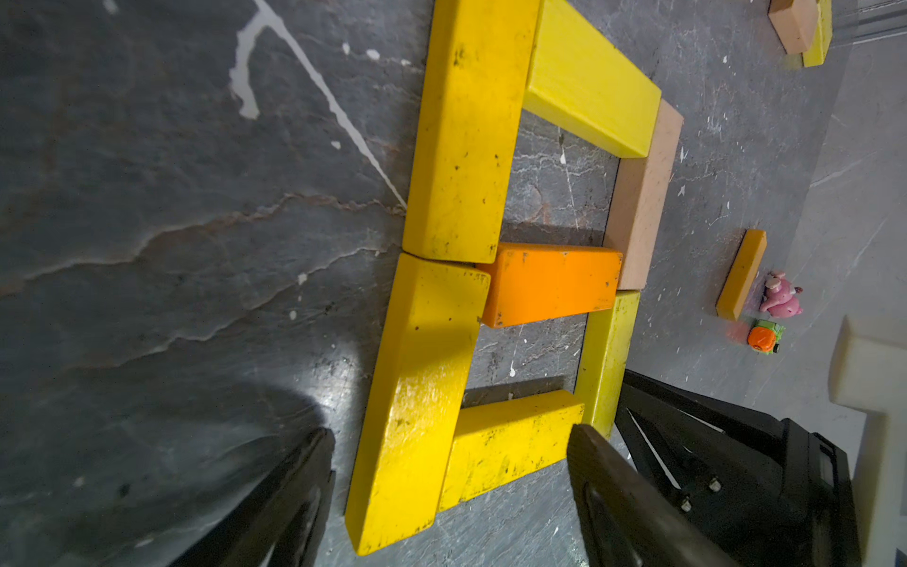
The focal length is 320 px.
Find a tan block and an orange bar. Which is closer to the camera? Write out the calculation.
Tan block: at (644, 174), depth: about 15.5 cm
Orange bar: at (549, 282), depth: about 12.8 cm
Compare the depths: 12.8 < 15.5
Answer: orange bar
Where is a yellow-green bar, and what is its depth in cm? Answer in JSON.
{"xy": [609, 325], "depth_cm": 16.6}
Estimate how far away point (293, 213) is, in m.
0.082
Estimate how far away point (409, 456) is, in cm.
10.3
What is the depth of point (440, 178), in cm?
8.8
